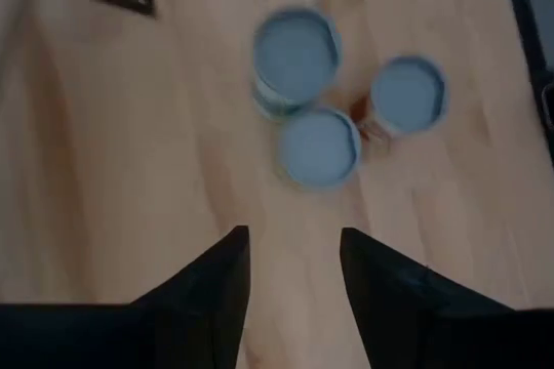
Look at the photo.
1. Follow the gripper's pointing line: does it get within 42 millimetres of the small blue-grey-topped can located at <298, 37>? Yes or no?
No.
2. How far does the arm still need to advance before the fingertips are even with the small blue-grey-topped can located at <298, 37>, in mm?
163 millimetres.
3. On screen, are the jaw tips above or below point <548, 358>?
Above.
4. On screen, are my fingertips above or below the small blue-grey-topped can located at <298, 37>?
Below.
